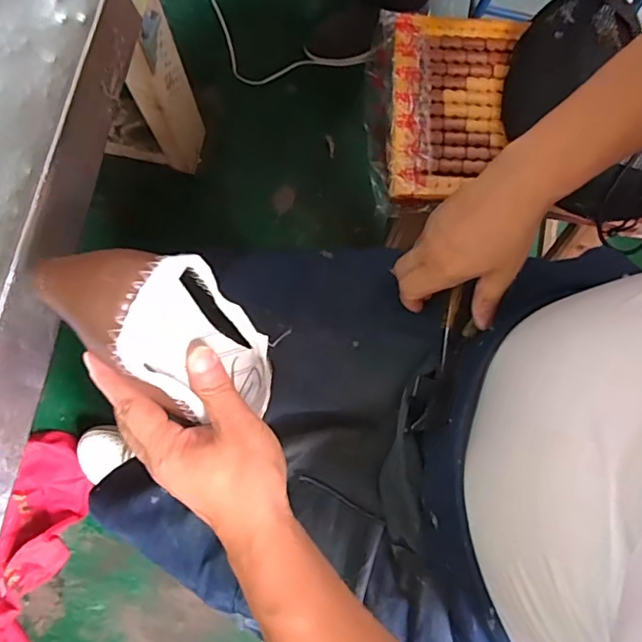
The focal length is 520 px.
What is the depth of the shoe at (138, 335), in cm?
36.0
